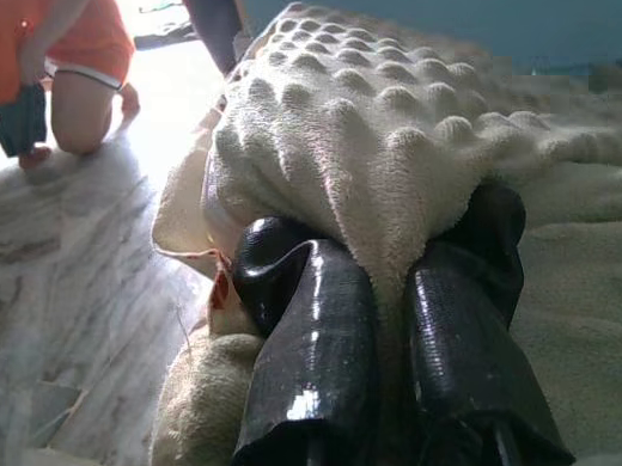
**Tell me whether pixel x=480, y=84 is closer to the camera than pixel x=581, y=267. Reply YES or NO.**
NO

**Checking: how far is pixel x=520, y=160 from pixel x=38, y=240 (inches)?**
53.9 inches

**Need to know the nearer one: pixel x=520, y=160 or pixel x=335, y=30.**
pixel x=520, y=160

